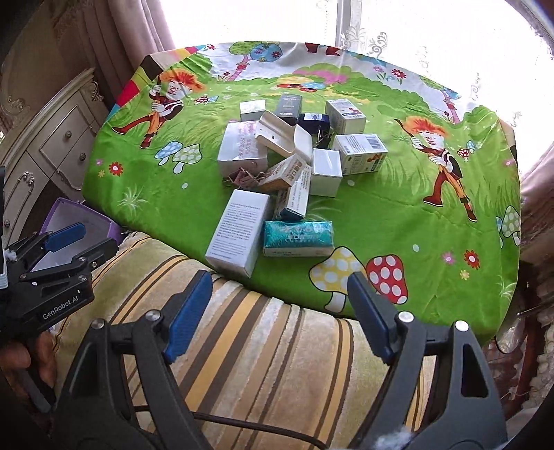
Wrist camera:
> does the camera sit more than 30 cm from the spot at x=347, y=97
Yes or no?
Yes.
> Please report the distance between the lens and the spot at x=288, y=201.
Approx. 21.2 cm.
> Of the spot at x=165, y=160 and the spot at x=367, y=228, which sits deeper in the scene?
The spot at x=165, y=160.
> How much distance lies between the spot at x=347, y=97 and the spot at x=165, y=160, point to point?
Approx. 39.0 cm.
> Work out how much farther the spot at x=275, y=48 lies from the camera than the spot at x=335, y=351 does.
Approx. 36.7 cm.
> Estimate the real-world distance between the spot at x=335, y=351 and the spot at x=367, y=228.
Approx. 14.9 cm.
